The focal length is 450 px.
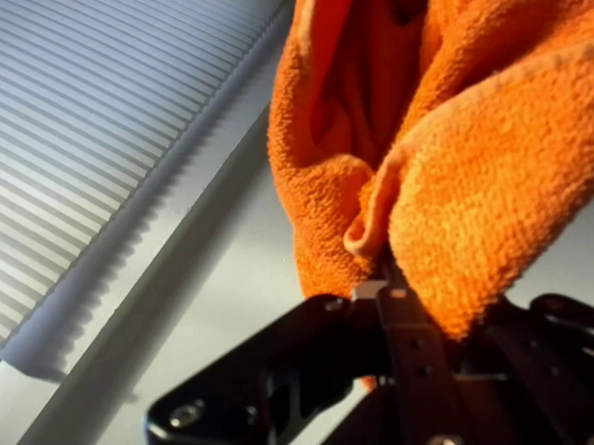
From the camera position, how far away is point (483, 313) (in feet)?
0.373

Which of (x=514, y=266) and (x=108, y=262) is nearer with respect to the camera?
(x=514, y=266)

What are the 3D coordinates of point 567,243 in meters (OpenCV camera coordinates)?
(0.484, 0.037, 0.784)

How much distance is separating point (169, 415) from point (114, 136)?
34.32 inches

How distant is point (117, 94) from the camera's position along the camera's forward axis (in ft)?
2.986

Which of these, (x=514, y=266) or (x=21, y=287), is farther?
(x=21, y=287)

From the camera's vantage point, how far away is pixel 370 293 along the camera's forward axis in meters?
0.136

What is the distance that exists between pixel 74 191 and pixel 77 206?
3.2 centimetres

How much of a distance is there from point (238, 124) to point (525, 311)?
839 millimetres

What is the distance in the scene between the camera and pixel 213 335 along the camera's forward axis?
0.786m

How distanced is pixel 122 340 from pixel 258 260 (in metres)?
0.264

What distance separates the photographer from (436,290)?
0.125m

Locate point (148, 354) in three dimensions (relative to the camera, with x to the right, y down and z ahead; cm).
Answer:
(-24.9, 22.3, 78.1)

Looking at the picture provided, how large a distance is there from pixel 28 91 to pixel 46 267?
1.223 ft

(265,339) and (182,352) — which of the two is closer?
(265,339)

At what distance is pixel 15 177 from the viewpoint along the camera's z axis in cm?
84.6

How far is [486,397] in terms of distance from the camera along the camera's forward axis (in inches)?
3.46

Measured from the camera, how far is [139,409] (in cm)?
74.6

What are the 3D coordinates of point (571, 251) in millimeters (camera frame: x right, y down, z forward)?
(487, 52, 777)

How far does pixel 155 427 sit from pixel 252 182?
0.826 meters

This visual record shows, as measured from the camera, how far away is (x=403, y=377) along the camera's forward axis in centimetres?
8.5
